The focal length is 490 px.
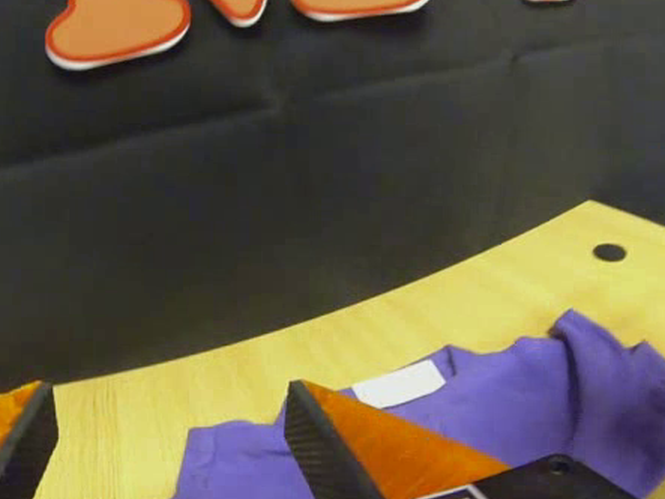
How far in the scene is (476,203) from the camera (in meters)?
0.662

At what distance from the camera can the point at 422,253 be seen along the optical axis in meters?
0.655

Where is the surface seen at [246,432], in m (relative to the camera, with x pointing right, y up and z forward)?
(-0.076, -0.220, 0.474)

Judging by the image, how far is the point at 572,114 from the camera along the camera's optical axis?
673mm

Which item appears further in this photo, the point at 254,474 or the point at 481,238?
the point at 481,238

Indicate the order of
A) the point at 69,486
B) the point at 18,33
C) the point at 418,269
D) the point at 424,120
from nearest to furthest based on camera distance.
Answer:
the point at 18,33
the point at 69,486
the point at 424,120
the point at 418,269

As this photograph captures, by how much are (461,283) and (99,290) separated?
487 mm

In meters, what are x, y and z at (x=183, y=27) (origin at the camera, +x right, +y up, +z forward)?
(-0.111, 0.205, 0.340)

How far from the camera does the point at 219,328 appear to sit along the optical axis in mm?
560

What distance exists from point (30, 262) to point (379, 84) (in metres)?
0.409

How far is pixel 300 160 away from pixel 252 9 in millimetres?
177

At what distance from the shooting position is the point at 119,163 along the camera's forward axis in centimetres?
38.5

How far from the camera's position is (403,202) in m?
0.583

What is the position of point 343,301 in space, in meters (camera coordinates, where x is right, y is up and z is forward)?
(0.016, -0.078, 0.644)

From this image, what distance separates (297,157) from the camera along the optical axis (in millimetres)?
473

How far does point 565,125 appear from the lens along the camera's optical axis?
0.678m

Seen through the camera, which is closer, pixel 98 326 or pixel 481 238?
pixel 98 326

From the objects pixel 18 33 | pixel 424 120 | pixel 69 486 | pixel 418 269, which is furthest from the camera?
pixel 418 269

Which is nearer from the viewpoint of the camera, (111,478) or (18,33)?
(18,33)

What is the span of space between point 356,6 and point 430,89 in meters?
0.150

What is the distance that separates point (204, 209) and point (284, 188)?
86 mm

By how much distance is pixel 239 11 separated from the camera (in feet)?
1.148

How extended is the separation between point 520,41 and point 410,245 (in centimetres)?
34.4
